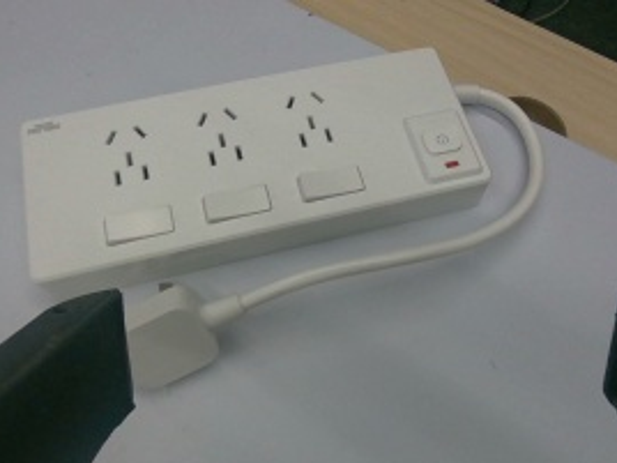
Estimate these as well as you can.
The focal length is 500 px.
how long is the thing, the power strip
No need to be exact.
21cm
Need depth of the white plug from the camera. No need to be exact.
20cm
